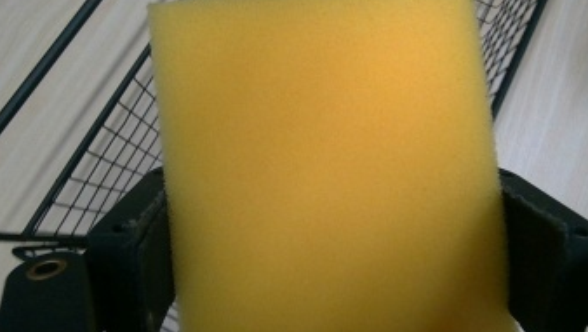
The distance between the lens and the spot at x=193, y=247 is 0.075m.
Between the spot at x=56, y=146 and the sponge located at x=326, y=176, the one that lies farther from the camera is the spot at x=56, y=146.
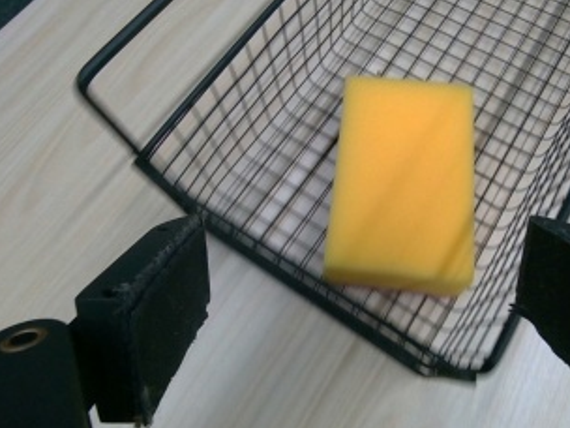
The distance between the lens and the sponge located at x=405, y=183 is 0.195m.
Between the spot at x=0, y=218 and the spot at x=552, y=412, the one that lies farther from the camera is the spot at x=0, y=218.
